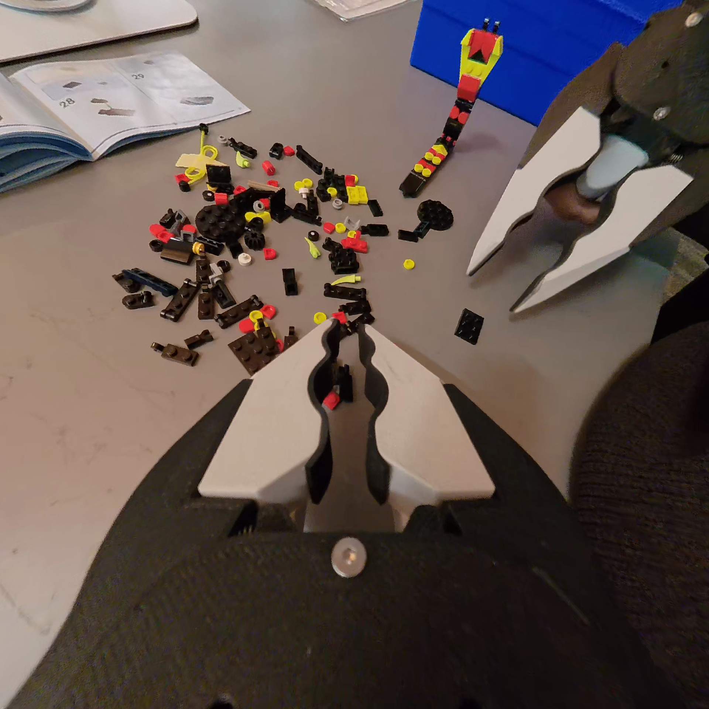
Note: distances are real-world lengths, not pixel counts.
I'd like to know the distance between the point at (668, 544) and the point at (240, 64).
18.4 inches
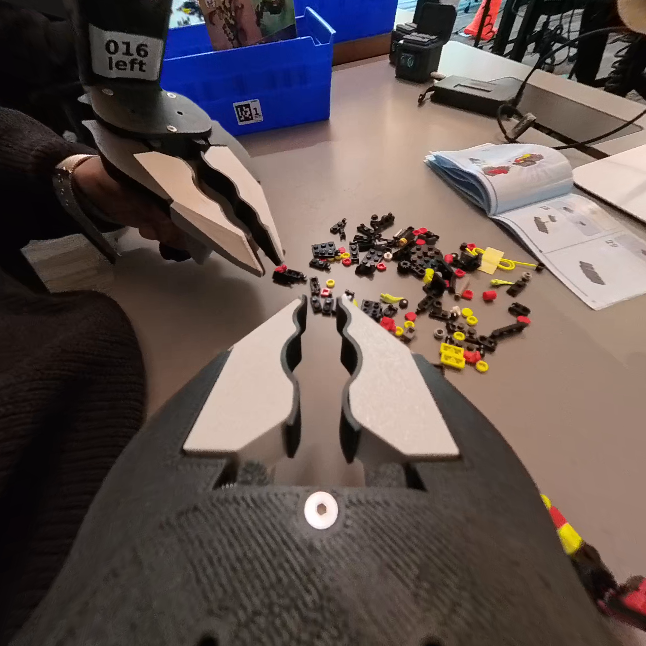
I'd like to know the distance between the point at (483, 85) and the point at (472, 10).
203.3 inches
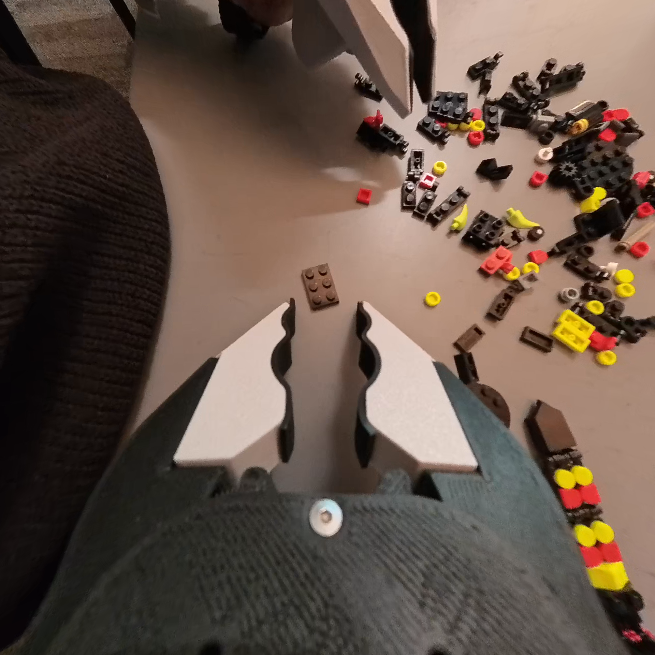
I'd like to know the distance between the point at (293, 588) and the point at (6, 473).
5.8 inches
